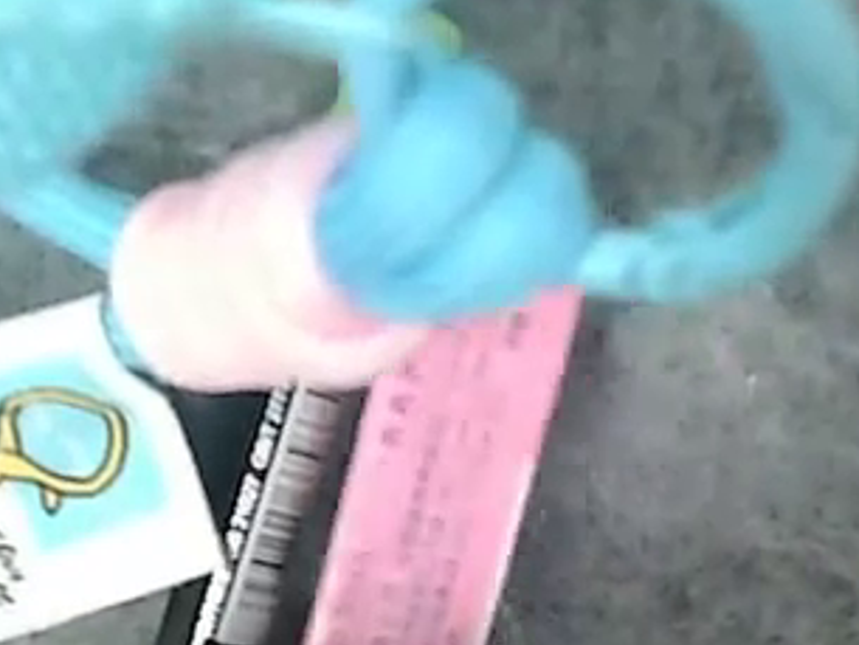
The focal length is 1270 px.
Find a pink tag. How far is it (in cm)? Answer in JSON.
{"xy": [457, 418], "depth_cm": 11.1}
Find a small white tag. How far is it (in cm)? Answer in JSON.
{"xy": [43, 468], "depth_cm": 11.9}
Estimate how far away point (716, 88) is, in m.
0.123
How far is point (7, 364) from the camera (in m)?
0.115
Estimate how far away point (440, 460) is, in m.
0.111
